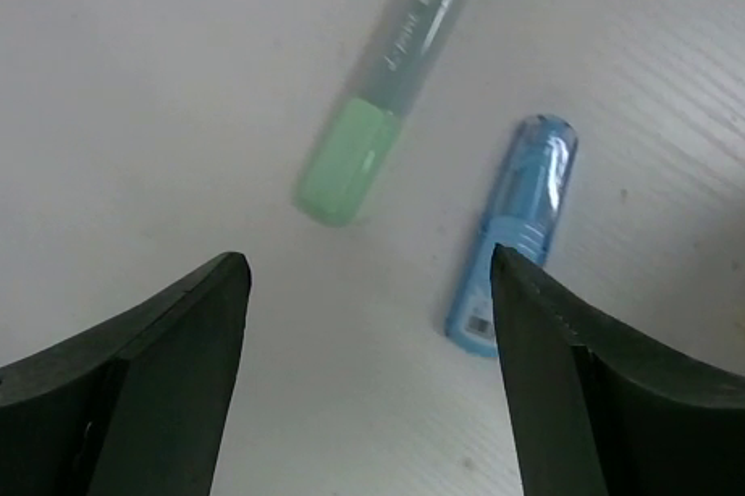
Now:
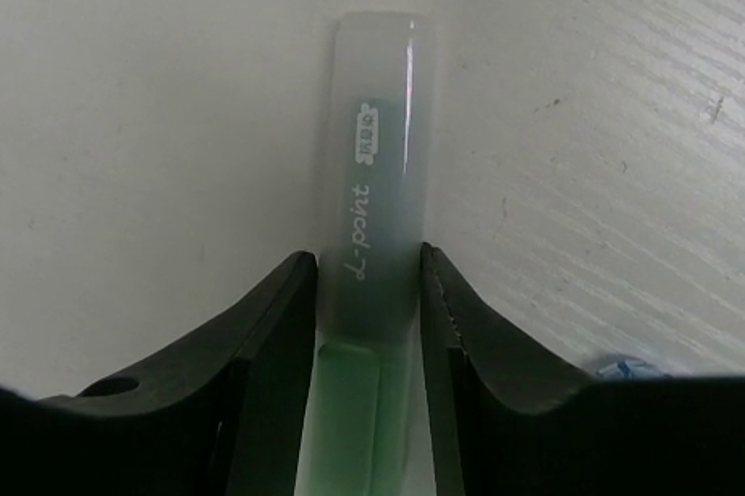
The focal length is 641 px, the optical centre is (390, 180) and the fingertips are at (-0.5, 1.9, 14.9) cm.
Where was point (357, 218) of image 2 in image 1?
[404, 33]
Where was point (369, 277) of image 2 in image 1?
[398, 70]
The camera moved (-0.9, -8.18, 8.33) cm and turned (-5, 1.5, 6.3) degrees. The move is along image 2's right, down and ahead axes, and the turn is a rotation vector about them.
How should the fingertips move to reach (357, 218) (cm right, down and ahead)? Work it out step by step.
Same point in image 1: (404, 33)
Lens distortion: small
Corrected for the turn = (404, 33) rotated by (5, -1.5, -6.3) degrees = (368, -27)
Parallax in y = -27 − 218 = -245 px
Pixels from centre = -27 − 180 = -207 px
Depth = (focal length × move down − pixels from centre × move ahead) ÷ parallax = (641 × (-8.18) − (-207) × 8.33) ÷ (-245) = (-5243.38 − (-1724.31)) ÷ (-245) = -3519.07 ÷ (-245) = 14.4 cm
Right of the camera = (x − centre x) × depth ÷ focal length = (357 − 390) × 14.4 ÷ 641 = -0.7 cm
Down from the camera = (y − centre y) × depth ÷ focal length = (218 − 180) × 14.4 ÷ 641 = 0.9 cm
Offset = (right, down, depth) − fingertips = (-0.7, 0.9, 14.4) − (-0.5, 1.9, 14.9) = (-0.2, -1.0, -0.5) cm
Between the fingers? maybe
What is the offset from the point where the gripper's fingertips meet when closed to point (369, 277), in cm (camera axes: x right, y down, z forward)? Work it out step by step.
Same point in image 1: (398, 70)
Lens distortion: small
Corrected for the turn = (398, 70) rotated by (5, -1.5, -6.3) degrees = (366, 12)
Parallax in y = 12 − 277 = -265 px
Pixels from centre = 12 − 180 = -168 px
Depth = (focal length × move down − pixels from centre × move ahead) ÷ parallax = (641 × (-8.18) − (-168) × 8.33) ÷ (-265) = (-5243.38 − (-1399.44)) ÷ (-265) = -3843.94 ÷ (-265) = 14.5 cm
Right of the camera = (x − centre x) × depth ÷ focal length = (369 − 390) × 14.5 ÷ 641 = -0.5 cm
Down from the camera = (y − centre y) × depth ÷ focal length = (277 − 180) × 14.5 ÷ 641 = 2.2 cm
Offset = (right, down, depth) − fingertips = (-0.5, 2.2, 14.5) − (-0.5, 1.9, 14.9) = (0.0, 0.3, -0.4) cm
Between the fingers? yes
